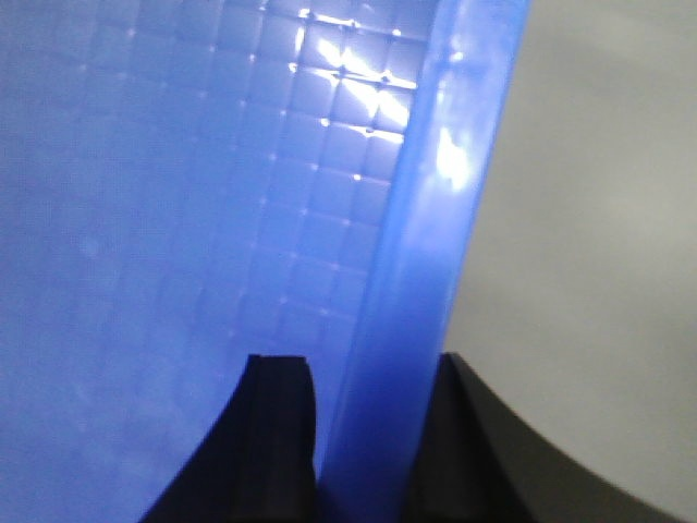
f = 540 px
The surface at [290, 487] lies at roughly 0.074m from the camera.
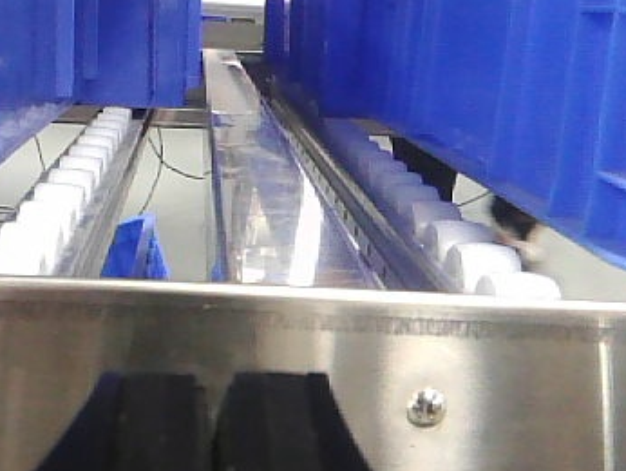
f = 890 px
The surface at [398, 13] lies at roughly 0.586m from the camera.
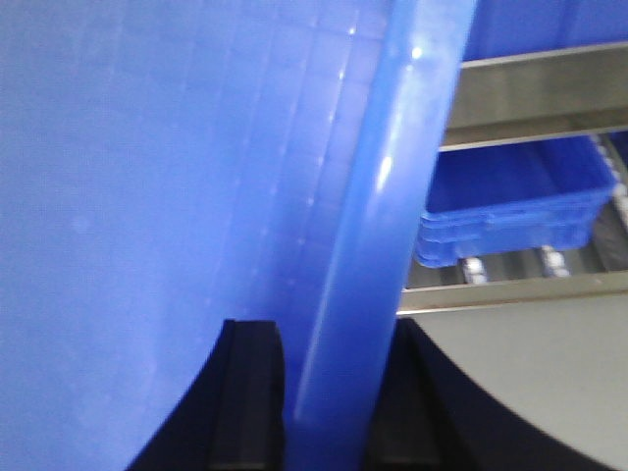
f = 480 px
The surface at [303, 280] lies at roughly 0.153m from the camera.
